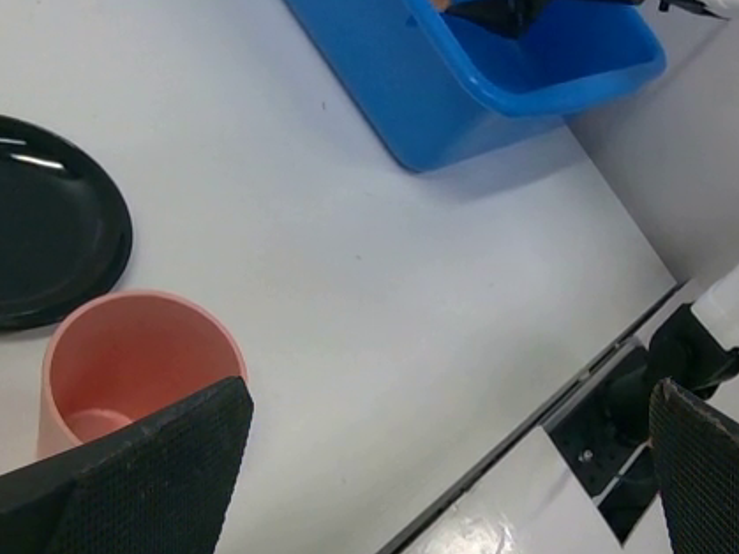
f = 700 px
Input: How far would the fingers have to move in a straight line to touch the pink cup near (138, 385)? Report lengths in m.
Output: 0.293 m
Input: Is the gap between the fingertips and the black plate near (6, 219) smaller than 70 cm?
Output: yes
